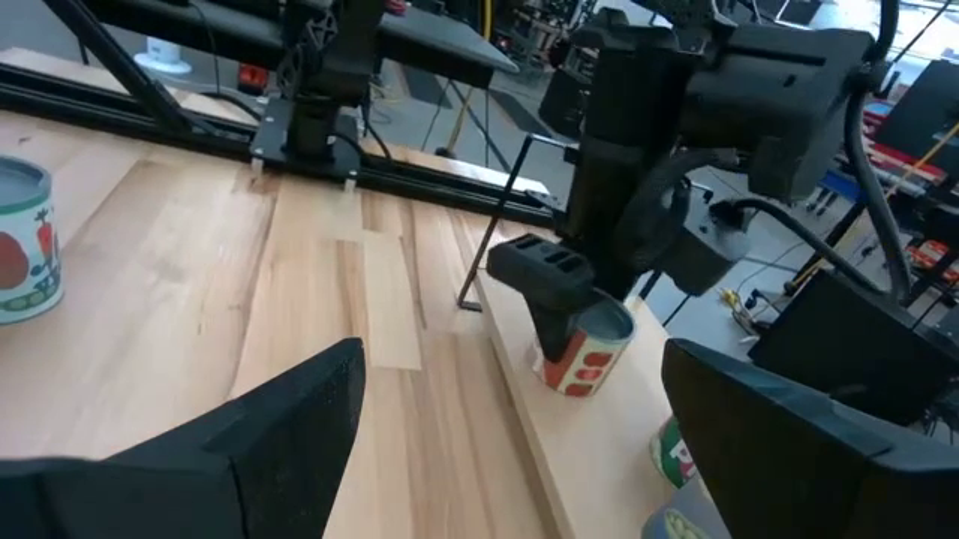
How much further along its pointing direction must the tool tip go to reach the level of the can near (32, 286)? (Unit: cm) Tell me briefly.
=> That'd be 18.7 centimeters.
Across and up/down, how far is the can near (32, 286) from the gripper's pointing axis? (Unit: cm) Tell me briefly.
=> Go 29.4 centimeters to the left and 6.1 centimeters down.
